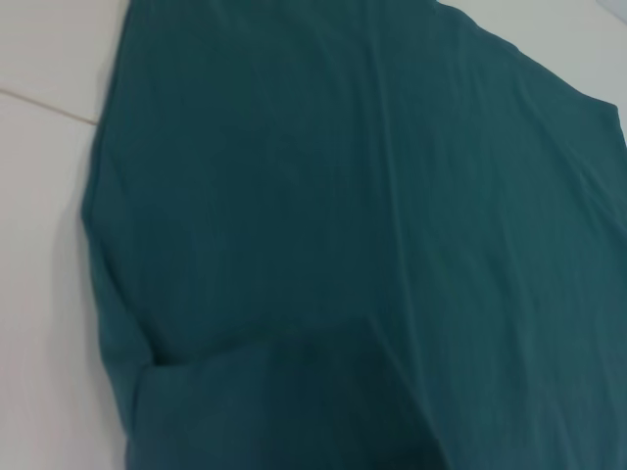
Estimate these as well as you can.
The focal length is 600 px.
### Tell me the distance from the camera to the spot at pixel (24, 68).
A: 985 mm B: 275 mm C: 520 mm
B

### Which lies at a shorter distance from the camera: the spot at pixel (552, 138) or the spot at pixel (376, 213)?
A: the spot at pixel (376, 213) B: the spot at pixel (552, 138)
A

### What is the depth value of the spot at pixel (393, 332)?
A: 866 mm B: 316 mm C: 523 mm D: 191 mm
B

